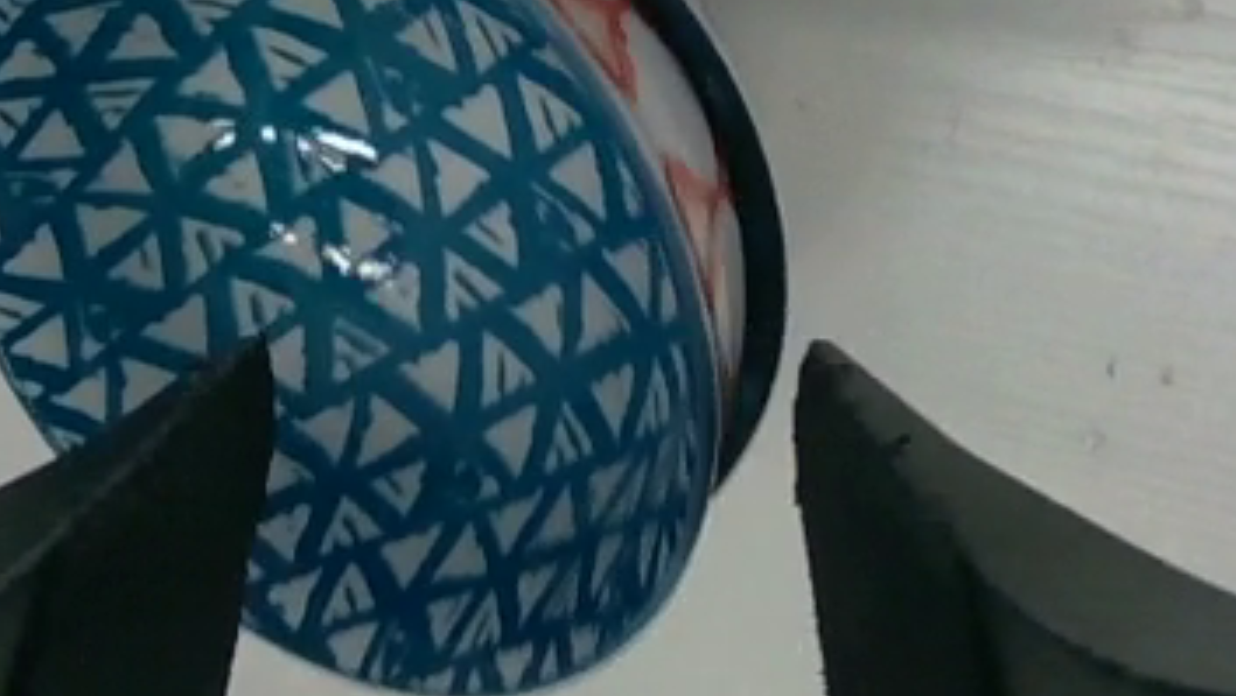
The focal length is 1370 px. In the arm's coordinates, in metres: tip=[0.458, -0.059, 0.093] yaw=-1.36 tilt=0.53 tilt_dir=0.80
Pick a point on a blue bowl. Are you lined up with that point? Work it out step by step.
Blue bowl: pixel (250, 99)
Spot straight below the gripper: (603, 307)
Offset right in the picture ≈ -0.055 m
Offset up in the picture ≈ 0.018 m
Picture right, in the arm's axes = (cos(yaw), sin(yaw)) = (cos(-1.36), sin(-1.36)) = (0.209, -0.978)
Picture up, in the arm's axes = (-sin(yaw), cos(yaw)) = (0.978, 0.209)
Move = offset right × picture right + offset up × picture up = -0.055 × (0.209, -0.978) + 0.018 × (0.978, 0.209) = (0.006, 0.058) m
Goal = tip + move = (0.458, -0.059) + (0.006, 0.058) = (0.464, -0.001) m
Distance to move = √(0.006² + 0.058²) = 0.058 m
Lined up (within 0.02 m)? 0.058 ≥ 0.02, so no
